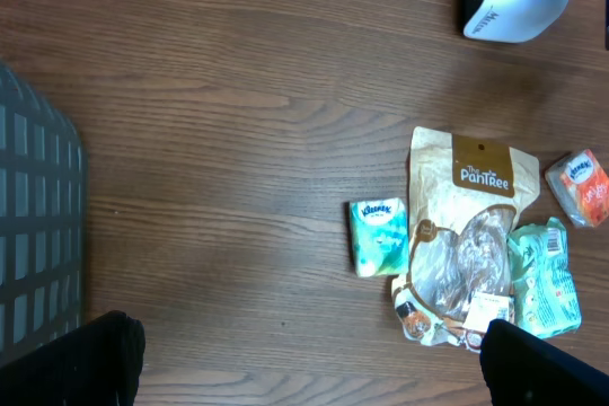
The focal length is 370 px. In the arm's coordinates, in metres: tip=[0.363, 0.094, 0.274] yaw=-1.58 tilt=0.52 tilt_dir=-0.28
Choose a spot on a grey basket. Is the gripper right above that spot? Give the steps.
Grey basket: pixel (15, 150)
Going straight down, the gripper lands at: (264, 249)
Gap right in the image ≈ -0.145 m
Gap up in the image ≈ 0.067 m
Image right, in the arm's axes = (cos(yaw), sin(yaw)) = (cos(-1.58), sin(-1.58)) = (-0.009, -1.000)
Image up, in the arm's axes = (-sin(yaw), cos(yaw)) = (1.000, -0.009)
Move = gap right * image right + gap up * image up = -0.145 * (-0.009, -1.000) + 0.067 * (1.000, -0.009) = (0.068, 0.144) m
Target = tip + move = (0.363, 0.094) + (0.068, 0.144) = (0.431, 0.238) m
Length of the move = sqrt(0.068^2 + 0.144^2) = 0.159 m
Lined up (within 0.02 m)? 0.159 >= 0.02, so no
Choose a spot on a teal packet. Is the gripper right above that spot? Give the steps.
Teal packet: pixel (548, 316)
Going straight down, the gripper lands at: (264, 249)
Gap right in the image ≈ 0.300 m
Gap up in the image ≈ -0.069 m
Image right, in the arm's axes = (cos(yaw), sin(yaw)) = (cos(-1.58), sin(-1.58)) = (-0.009, -1.000)
Image up, in the arm's axes = (-sin(yaw), cos(yaw)) = (1.000, -0.009)
Move = gap right * image right + gap up * image up = 0.300 * (-0.009, -1.000) + (-0.069) * (1.000, -0.009) = (-0.072, -0.299) m
Target = tip + move = (0.363, 0.094) + (-0.072, -0.299) = (0.291, -0.205) m
Length of the move = sqrt((-0.072)^2 + (-0.299)^2) = 0.308 m
Lined up (within 0.02 m)? 0.308 >= 0.02, so no
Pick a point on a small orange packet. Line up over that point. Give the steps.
Small orange packet: pixel (585, 193)
Going straight down, the gripper lands at: (264, 249)
Gap right in the image ≈ 0.349 m
Gap up in the image ≈ 0.063 m
Image right, in the arm's axes = (cos(yaw), sin(yaw)) = (cos(-1.58), sin(-1.58)) = (-0.009, -1.000)
Image up, in the arm's axes = (-sin(yaw), cos(yaw)) = (1.000, -0.009)
Move = gap right * image right + gap up * image up = 0.349 * (-0.009, -1.000) + 0.063 * (1.000, -0.009) = (0.060, -0.350) m
Target = tip + move = (0.363, 0.094) + (0.060, -0.350) = (0.423, -0.256) m
Length of the move = sqrt(0.060^2 + (-0.350)^2) = 0.355 m
Already lined up (within 0.02 m)? 0.355 >= 0.02, so no
